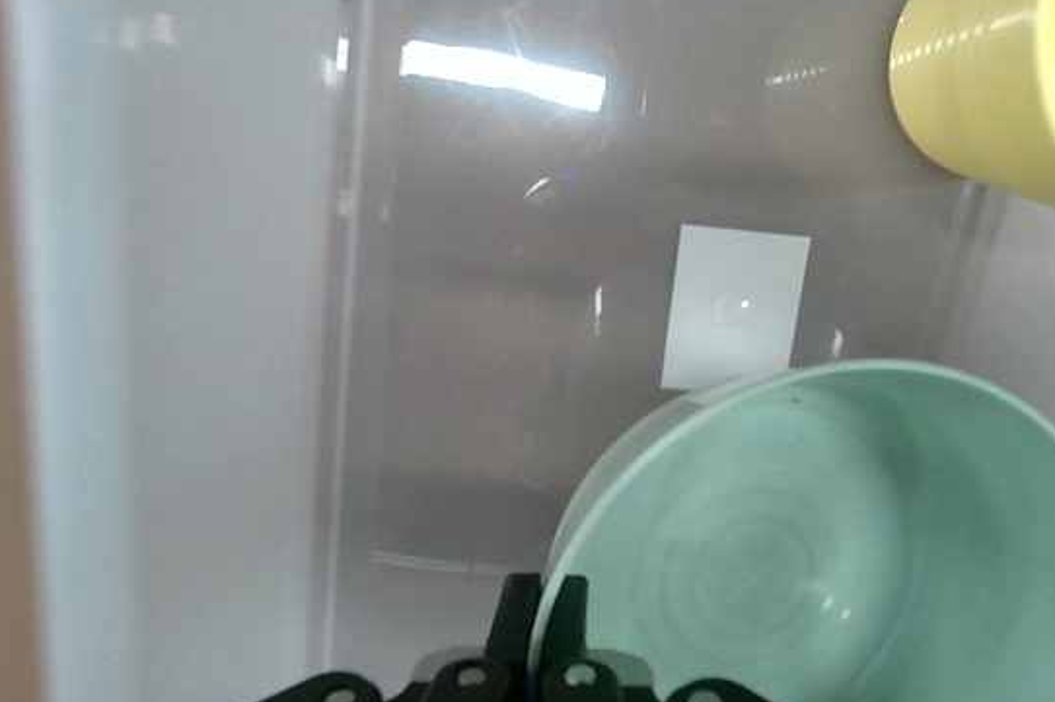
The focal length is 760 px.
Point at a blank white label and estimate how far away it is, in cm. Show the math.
Position in the image: (734, 308)
Opposite edges: (671, 304), (796, 320)
Apparent span = sqrt((796 - 671)**2 + (320 - 304)**2) = 126 px
Physical span ~ 3.5 cm
Depth = focal length * physical span / apparent span = 760 * 3.5 / 126 = 21.1 cm
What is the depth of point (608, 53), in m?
0.190
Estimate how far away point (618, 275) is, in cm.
20.5
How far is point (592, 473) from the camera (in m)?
0.163
